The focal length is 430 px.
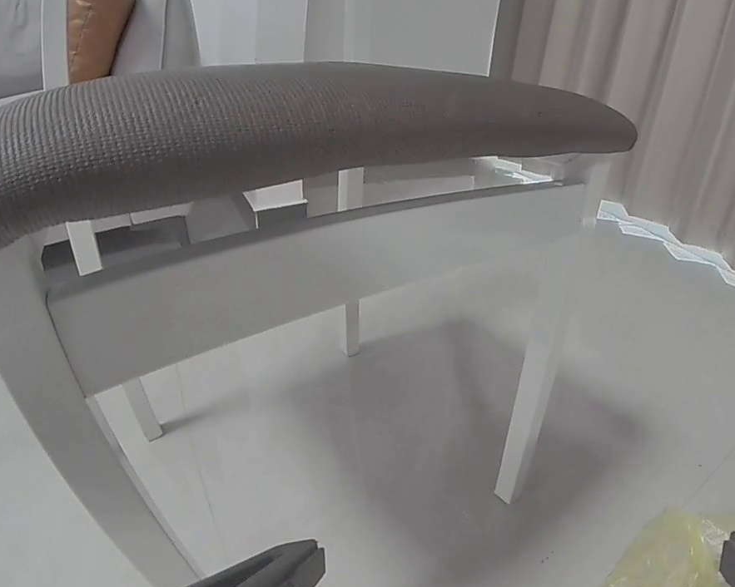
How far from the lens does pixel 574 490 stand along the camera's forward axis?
0.47m

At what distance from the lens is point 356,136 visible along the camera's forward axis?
0.15 m

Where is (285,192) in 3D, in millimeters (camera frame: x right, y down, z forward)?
(-216, -257, 1140)

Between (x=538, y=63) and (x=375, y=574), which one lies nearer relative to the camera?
(x=375, y=574)

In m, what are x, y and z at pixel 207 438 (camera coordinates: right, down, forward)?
(-0.228, 0.193, 0.590)

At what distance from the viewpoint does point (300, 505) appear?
0.49 metres

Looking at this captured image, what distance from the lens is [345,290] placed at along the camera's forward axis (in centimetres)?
20.5

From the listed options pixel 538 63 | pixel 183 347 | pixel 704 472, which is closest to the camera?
pixel 183 347

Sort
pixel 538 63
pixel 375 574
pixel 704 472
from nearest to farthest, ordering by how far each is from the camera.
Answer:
pixel 375 574 < pixel 704 472 < pixel 538 63

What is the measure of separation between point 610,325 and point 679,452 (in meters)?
0.36

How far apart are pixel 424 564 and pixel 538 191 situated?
39.3 cm

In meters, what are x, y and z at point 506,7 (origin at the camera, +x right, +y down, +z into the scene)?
(0.558, -1.367, 1.768)

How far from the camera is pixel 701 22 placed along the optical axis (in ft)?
3.26

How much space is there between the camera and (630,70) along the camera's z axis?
1.26 metres

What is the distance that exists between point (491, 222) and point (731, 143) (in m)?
1.33

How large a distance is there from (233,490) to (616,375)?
2.086ft

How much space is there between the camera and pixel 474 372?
69.4 centimetres

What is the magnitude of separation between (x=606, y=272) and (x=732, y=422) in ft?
1.92

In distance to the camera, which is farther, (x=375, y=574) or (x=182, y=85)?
(x=375, y=574)

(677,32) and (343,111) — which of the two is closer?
(343,111)

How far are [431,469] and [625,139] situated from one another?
1.464 ft

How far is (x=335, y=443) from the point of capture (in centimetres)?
57.4

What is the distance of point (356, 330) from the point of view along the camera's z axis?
28.70 inches
